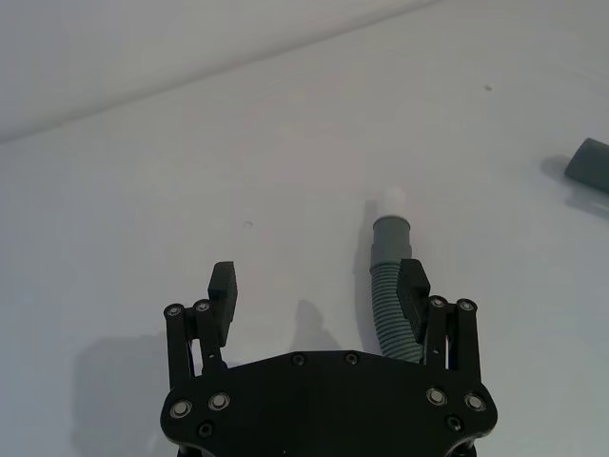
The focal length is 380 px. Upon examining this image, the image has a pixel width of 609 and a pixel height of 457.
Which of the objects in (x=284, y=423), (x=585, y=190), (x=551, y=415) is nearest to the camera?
(x=284, y=423)

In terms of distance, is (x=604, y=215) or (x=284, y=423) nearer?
(x=284, y=423)

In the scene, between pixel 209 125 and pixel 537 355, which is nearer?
pixel 537 355

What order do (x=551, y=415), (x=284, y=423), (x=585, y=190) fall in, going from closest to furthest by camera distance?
(x=284, y=423) → (x=551, y=415) → (x=585, y=190)

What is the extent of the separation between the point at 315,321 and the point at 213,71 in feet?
0.887

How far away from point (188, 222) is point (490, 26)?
33.8cm

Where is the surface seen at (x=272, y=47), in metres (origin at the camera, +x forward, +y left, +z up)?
(0.371, 0.031, 0.182)

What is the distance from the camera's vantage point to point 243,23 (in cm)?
34.5

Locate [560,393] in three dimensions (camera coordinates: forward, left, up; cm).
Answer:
(18.9, -13.1, -8.4)

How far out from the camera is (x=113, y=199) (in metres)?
0.277

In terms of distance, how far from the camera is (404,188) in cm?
26.3

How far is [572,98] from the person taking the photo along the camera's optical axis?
0.300 m

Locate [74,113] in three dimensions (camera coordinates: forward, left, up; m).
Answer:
(0.350, 0.216, 0.110)

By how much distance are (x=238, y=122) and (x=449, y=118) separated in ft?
0.560

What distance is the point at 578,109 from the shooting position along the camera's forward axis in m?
0.294

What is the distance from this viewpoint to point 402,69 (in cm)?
33.2

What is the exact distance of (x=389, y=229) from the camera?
0.230 m

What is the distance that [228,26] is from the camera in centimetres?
34.3

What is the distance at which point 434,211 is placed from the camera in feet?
0.822

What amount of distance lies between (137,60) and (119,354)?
25.8 cm

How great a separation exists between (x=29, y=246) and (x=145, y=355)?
0.423 feet

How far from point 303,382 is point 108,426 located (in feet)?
0.518

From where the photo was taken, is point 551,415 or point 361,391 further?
point 551,415
